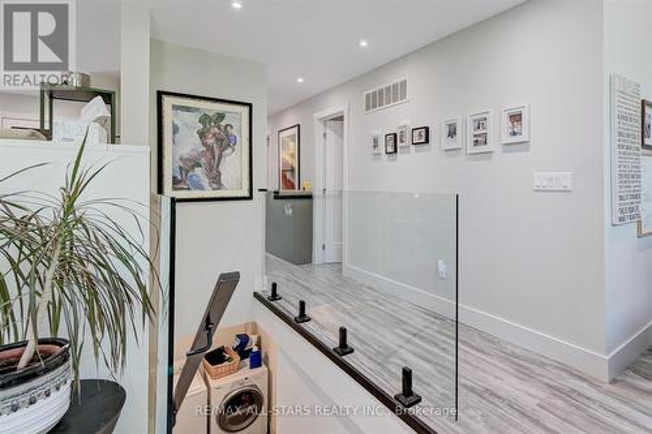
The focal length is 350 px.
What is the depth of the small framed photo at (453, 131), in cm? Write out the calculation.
Endpoints: (451, 117), (452, 150)
Real size ≈ 28.6 cm
Size in the image = sqrt((452 - 451)^2 + (150 - 117)^2) = 33 px
Distance = focal length * real size / size in the image = 350 * 28.6 / 33 = 303.3 cm
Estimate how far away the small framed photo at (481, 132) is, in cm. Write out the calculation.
Endpoints: (478, 112), (480, 153)
Real size ≈ 33.9 cm
Size in the image = sqrt((480 - 478)^2 + (153 - 112)^2) = 41 px
Distance = focal length * real size / size in the image = 350 * 33.9 / 41 = 289.4 cm
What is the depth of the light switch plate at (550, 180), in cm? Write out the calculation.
Endpoints: (532, 181), (572, 181)
Real size ≈ 27.3 cm
Size in the image = 572 - 532 = 40 px
Distance = focal length * real size / size in the image = 350 * 27.3 / 40 = 238.9 cm
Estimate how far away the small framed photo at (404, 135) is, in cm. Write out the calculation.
Endpoints: (403, 125), (403, 147)
Real size ≈ 22.6 cm
Size in the image = 147 - 125 = 22 px
Distance = focal length * real size / size in the image = 350 * 22.6 / 22 = 359.5 cm
